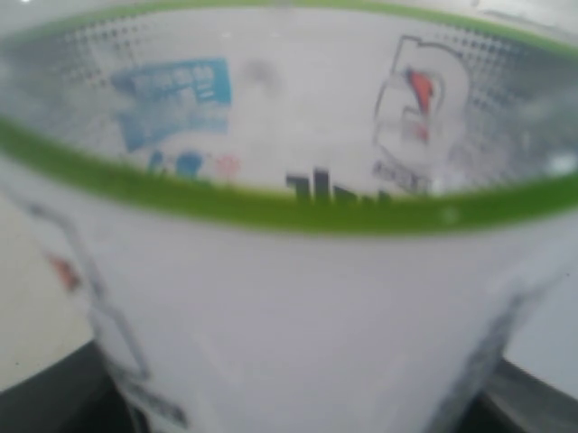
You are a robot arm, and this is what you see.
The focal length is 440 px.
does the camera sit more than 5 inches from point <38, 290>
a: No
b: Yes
b
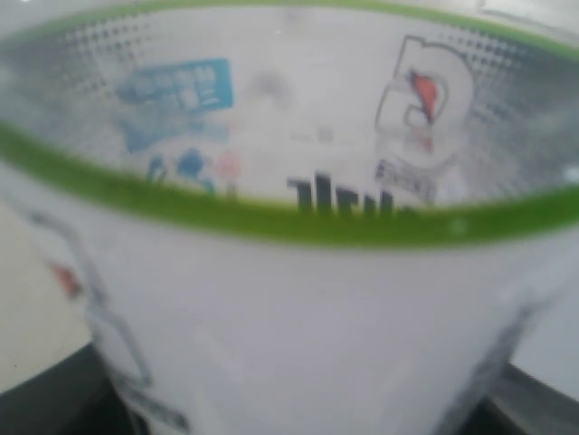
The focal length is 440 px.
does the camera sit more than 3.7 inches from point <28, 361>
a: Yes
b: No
a
